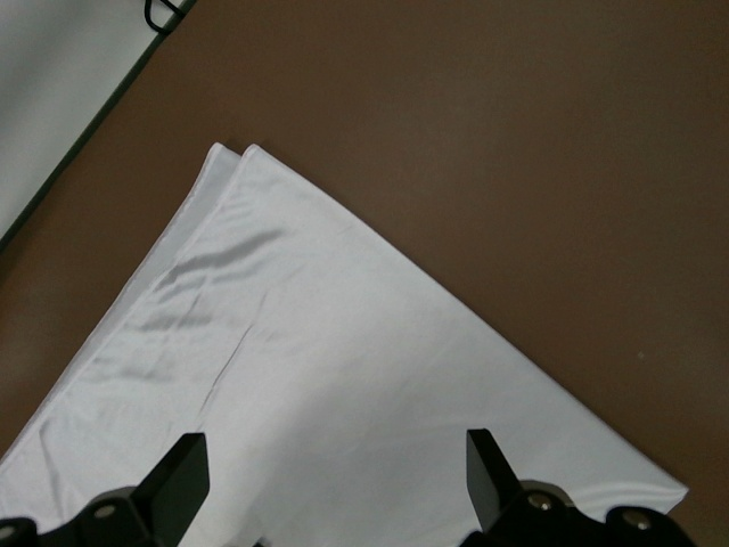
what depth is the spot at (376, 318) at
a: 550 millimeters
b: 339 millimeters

a

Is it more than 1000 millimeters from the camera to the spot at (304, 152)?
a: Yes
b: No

b

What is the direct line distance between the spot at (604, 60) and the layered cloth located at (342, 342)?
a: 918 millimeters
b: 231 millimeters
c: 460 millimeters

c

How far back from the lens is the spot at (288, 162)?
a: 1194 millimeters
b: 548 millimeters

b

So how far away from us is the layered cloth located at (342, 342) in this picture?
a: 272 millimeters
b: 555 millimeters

b

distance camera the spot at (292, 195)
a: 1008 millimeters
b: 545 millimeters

b

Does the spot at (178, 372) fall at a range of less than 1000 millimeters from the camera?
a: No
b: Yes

b

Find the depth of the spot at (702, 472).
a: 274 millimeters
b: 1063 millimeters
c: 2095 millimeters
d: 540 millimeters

d

